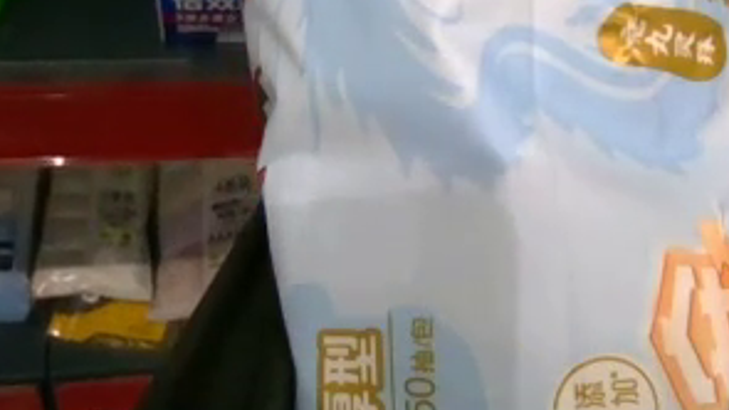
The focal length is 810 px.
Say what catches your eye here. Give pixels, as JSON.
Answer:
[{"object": "tall pale blue cartoon-printed pack", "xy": [515, 193]}]

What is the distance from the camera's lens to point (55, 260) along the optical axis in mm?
731

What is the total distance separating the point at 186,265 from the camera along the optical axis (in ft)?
2.39

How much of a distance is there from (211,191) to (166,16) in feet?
1.31

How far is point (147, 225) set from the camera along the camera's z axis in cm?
76.7

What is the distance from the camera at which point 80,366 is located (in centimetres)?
73.2

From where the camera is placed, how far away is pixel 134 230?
2.487ft

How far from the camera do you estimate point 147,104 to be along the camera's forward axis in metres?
0.38

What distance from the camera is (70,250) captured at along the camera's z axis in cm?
73.6

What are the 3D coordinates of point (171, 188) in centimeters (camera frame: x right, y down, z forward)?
(-18.3, -1.4, 78.2)

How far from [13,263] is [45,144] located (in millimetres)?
389

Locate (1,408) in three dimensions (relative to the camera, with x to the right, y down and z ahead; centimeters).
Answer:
(-31.8, 17.9, 72.9)

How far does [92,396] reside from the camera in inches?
28.99
